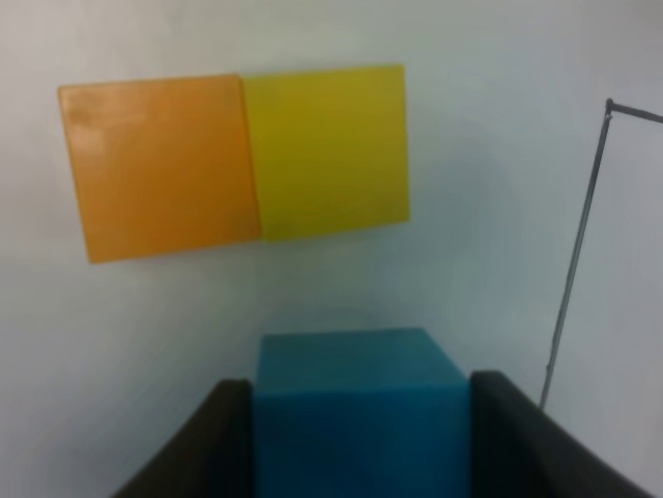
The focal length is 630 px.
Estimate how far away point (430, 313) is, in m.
0.211
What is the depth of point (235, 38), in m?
0.180
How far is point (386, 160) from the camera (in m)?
0.160
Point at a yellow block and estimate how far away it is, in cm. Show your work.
Location: (325, 130)
Edges: (323, 72), (339, 230)
Size in pixels = √((339 - 323)² + (230 - 72)²) = 159 px
Actual size ≈ 3.9 cm
Depth = focal length · actual size / size in pixels = 630 · 3.9 / 159 = 15.5 cm
